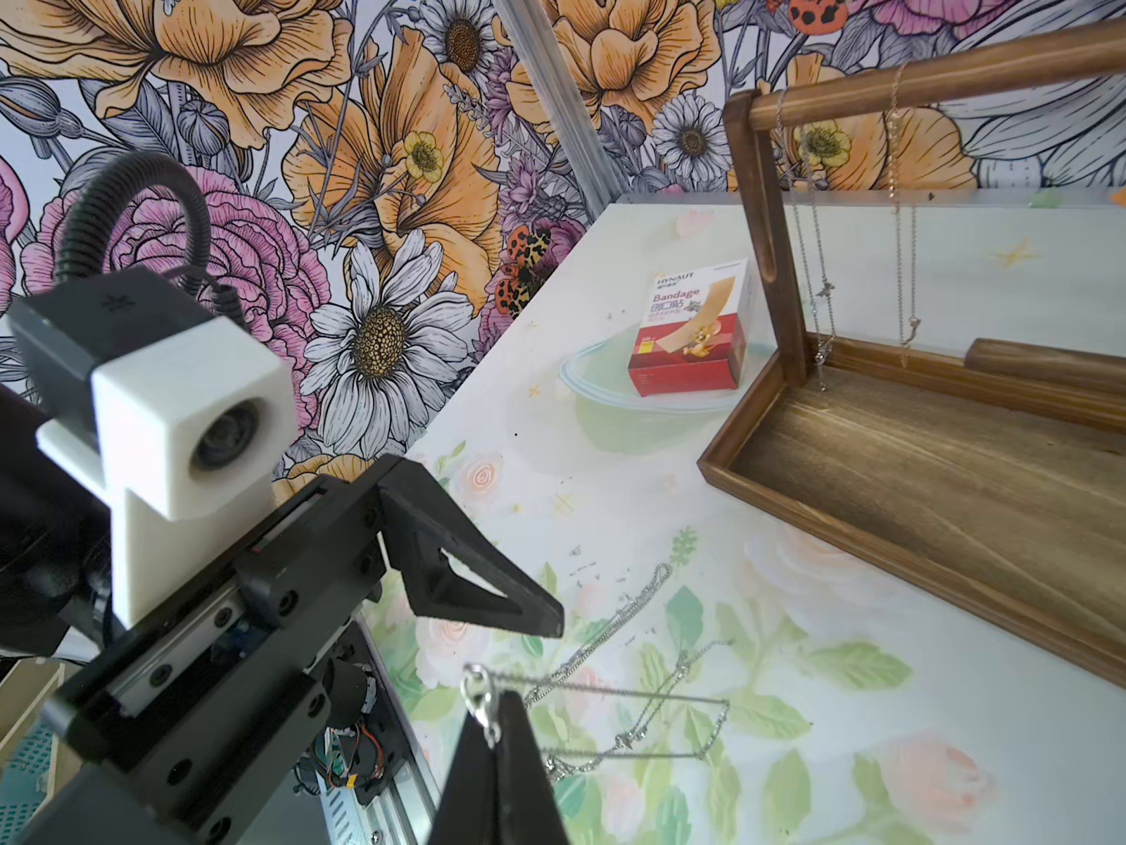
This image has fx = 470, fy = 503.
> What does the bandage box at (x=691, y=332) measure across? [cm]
10.9 centimeters
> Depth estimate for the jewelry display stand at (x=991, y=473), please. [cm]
32.7 centimeters
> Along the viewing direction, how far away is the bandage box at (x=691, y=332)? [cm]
49.2 centimeters
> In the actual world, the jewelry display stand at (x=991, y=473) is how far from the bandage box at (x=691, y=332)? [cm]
25.0 centimeters
